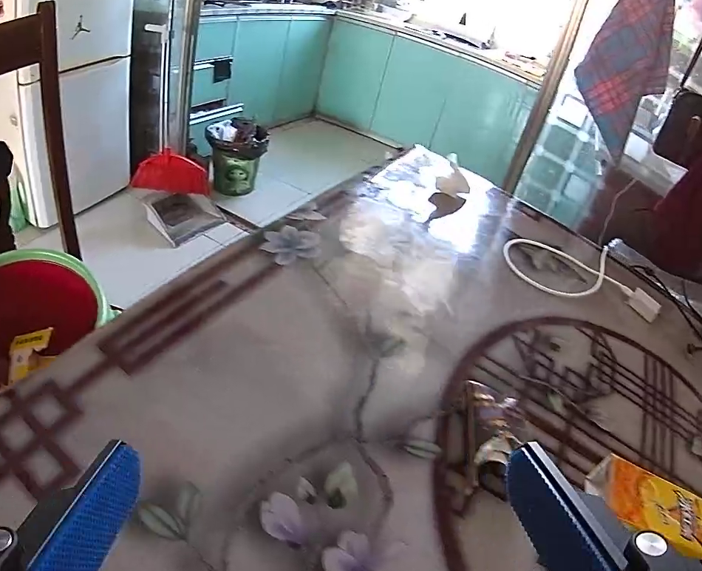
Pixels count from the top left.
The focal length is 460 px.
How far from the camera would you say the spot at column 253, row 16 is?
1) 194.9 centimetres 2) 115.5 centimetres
1
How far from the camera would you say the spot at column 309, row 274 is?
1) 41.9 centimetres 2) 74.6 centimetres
1
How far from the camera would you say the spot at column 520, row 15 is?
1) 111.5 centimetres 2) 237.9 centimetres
2
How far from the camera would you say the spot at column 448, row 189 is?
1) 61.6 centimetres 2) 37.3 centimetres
1
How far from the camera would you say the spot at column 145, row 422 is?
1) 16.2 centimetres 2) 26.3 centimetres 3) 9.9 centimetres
2
